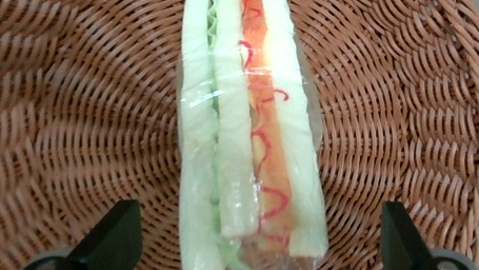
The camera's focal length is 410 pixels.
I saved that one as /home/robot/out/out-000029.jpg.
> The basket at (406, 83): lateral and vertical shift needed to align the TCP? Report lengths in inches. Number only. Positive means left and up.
(-3.2, 1.3)
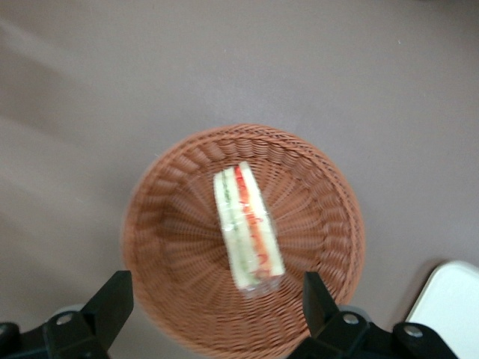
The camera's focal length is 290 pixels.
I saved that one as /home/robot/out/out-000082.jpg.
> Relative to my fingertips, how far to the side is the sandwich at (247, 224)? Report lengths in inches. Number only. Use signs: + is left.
-0.7
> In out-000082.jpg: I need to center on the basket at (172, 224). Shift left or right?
left
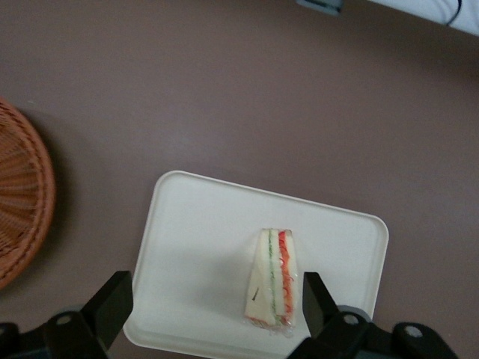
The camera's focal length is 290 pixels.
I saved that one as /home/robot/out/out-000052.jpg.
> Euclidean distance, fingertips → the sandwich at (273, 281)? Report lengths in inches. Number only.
9.8
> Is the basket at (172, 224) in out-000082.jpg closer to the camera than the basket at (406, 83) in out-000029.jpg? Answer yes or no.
no
